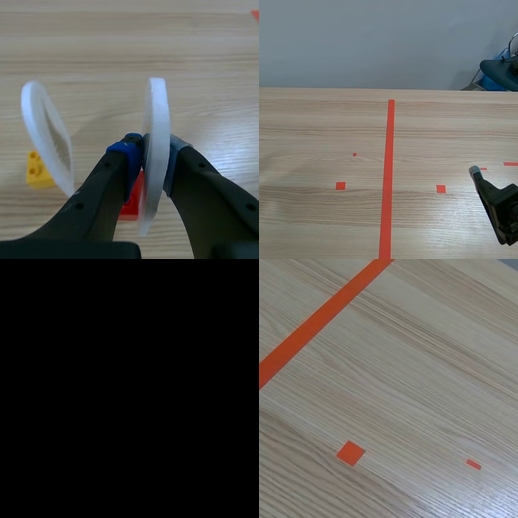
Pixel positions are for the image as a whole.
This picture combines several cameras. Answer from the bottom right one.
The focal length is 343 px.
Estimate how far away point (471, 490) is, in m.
0.331
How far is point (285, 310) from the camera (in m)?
0.367
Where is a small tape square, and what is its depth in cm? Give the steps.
Pixel: (349, 453)
Endpoints: (342, 446), (358, 460)
Size in the image = √((358 − 342)² + (460 − 446)²) = 21 px
Physical size ≈ 1.9 cm
Depth = focal length × physical size / size in the image = 343 × 1.9 / 21 = 31.0 cm
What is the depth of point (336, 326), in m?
0.377
